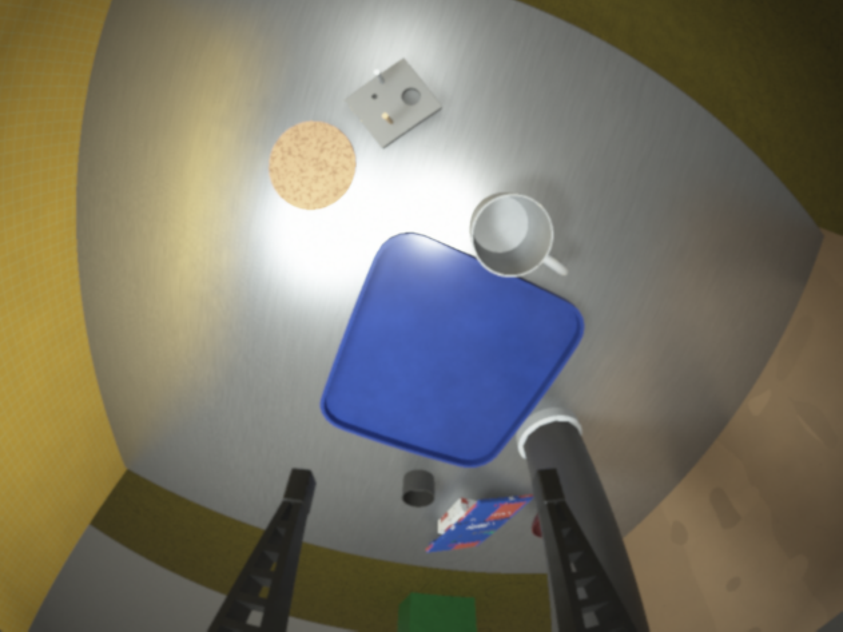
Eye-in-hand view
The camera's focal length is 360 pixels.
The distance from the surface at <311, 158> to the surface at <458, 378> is 28.7 cm.
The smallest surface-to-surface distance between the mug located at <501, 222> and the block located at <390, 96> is 8.9 cm.
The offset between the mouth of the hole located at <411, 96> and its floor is 1.3 cm.
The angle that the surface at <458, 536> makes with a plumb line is 72°.
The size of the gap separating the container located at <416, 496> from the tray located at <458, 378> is 4.1 cm.
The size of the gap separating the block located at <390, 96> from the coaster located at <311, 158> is 2.1 cm.
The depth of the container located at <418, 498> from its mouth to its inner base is 2.9 cm.
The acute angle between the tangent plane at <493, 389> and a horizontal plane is 0°.
